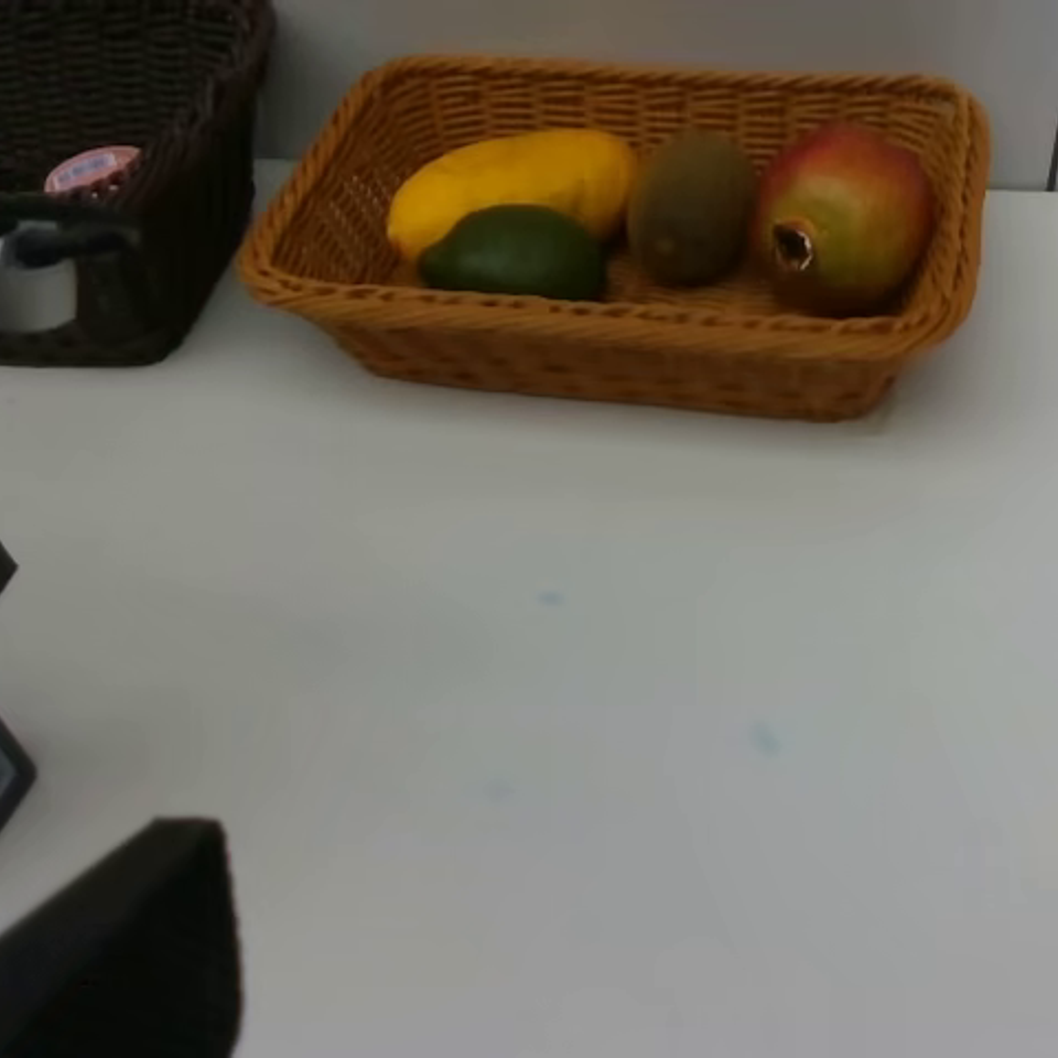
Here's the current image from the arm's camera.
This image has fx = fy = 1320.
Input: How much length does the orange-tan basket have?
Output: 0.299 m
Input: Along the viewing direction, how far away is the orange-tan basket?
Output: 0.546 m
Input: What is the direct line distance between the mango seen at x=512, y=173 and the orange-tan basket seen at x=611, y=364?
Output: 0.123 m
